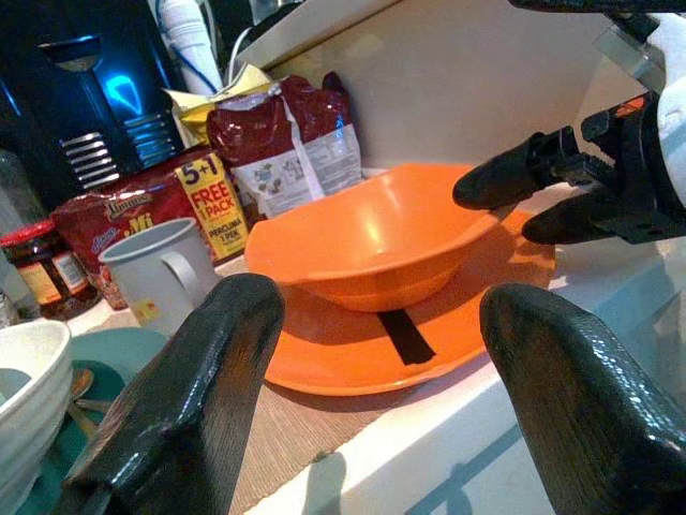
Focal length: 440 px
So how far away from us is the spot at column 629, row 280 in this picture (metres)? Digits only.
0.25
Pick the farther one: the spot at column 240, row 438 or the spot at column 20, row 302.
spot at column 20, row 302
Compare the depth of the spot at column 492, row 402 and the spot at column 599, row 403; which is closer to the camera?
spot at column 599, row 403
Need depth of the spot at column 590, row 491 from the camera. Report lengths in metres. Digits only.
0.06
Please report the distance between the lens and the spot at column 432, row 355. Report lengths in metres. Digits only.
0.22
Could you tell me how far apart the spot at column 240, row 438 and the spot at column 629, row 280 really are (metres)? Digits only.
0.25
